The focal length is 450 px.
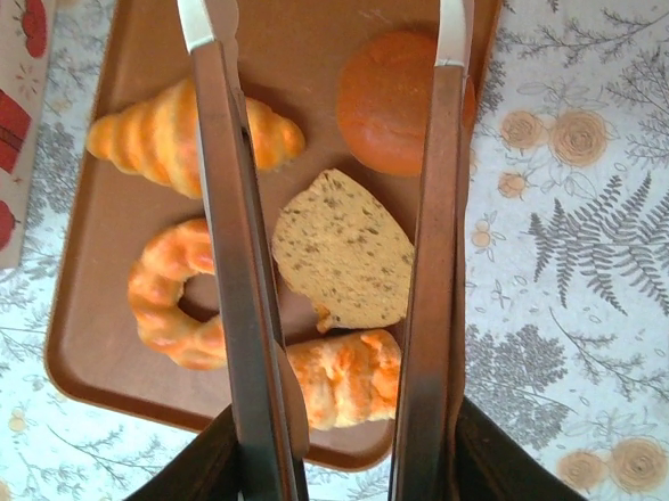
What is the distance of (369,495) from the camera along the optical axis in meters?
0.323

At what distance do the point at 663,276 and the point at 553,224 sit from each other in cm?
8.5

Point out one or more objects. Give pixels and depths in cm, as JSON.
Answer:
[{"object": "flat brown board", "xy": [98, 269], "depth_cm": 33.4}]

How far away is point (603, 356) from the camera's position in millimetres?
311

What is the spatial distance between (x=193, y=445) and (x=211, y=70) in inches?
2.74

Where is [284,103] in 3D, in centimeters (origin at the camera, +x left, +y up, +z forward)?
(3.6, 10.6, 32.3)

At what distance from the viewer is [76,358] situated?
33.6 centimetres

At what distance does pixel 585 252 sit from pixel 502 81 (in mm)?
136

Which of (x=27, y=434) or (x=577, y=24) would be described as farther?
(x=27, y=434)

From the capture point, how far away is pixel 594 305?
311 millimetres

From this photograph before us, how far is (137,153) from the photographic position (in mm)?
294

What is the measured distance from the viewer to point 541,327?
12.37 inches

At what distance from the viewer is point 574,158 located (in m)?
0.313

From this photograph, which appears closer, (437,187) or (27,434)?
(437,187)

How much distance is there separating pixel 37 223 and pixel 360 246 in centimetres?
25.2

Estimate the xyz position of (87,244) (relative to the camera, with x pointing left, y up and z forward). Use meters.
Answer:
(0.186, 0.005, 0.334)

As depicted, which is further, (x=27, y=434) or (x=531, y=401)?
(x=27, y=434)

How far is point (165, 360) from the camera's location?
33.1 centimetres
